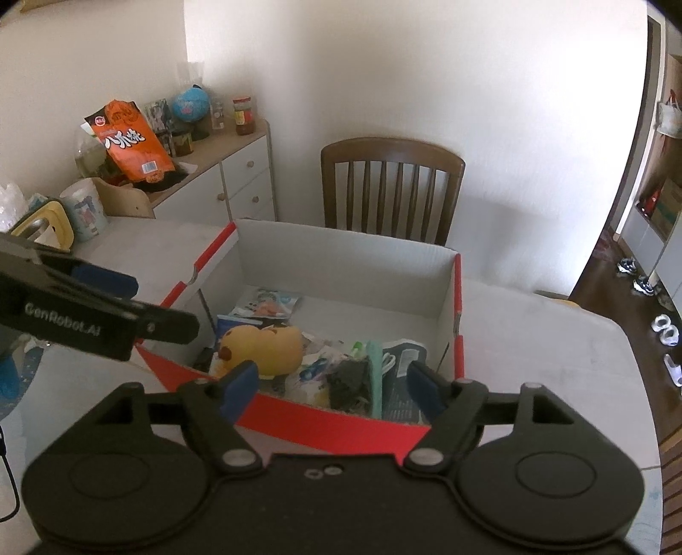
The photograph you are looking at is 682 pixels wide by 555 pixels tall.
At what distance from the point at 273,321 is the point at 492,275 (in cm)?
108.8

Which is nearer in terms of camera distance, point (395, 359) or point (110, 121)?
point (395, 359)

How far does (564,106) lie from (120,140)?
3.995 ft

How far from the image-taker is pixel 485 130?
0.821 metres

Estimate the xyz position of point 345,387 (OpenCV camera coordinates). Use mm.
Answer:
(10, 80, 259)

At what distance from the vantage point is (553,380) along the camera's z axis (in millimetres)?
323

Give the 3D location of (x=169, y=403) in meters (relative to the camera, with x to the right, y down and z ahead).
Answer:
(-0.048, 0.032, 0.079)

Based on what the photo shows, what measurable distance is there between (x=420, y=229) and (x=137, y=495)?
1.133m

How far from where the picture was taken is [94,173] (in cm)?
63.3

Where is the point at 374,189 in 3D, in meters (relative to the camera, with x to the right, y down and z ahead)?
(0.140, -0.349, 1.031)

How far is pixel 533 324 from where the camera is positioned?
1.282 ft

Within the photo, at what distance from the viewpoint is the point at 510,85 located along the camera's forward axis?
690 mm

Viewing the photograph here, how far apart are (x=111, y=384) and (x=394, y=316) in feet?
1.257

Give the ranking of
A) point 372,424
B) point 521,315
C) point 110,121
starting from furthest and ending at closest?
point 110,121, point 521,315, point 372,424

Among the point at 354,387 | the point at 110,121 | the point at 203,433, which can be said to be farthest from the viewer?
the point at 110,121

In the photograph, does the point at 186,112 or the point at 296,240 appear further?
the point at 186,112

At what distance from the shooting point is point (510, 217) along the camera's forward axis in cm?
98.4

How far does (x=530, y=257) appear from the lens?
3.453ft

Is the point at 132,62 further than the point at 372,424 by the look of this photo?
Yes

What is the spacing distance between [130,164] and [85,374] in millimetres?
513

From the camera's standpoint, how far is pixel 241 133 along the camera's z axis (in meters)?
0.993

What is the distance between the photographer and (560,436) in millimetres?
54

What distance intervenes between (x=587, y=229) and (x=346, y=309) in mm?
1065
